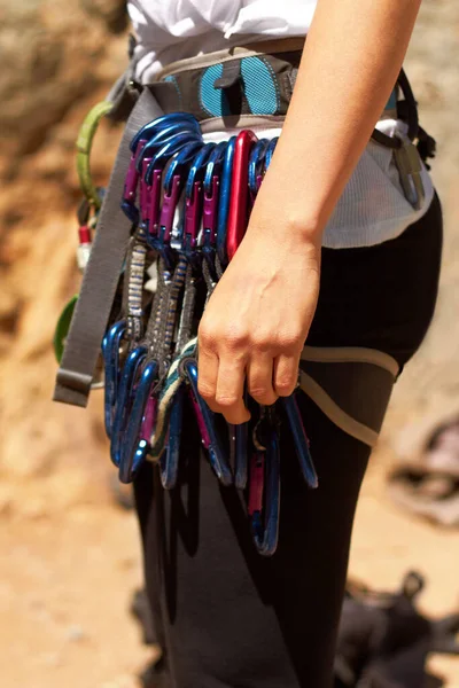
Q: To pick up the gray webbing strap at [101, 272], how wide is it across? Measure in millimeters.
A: approx. 26 mm
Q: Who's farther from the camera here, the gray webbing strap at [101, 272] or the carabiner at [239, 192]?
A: the gray webbing strap
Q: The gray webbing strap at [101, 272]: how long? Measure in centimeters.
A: approx. 27.3 cm
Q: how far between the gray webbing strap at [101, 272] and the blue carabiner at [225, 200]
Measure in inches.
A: approx. 7.2 in
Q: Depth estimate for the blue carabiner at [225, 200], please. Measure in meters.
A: approx. 1.020 m
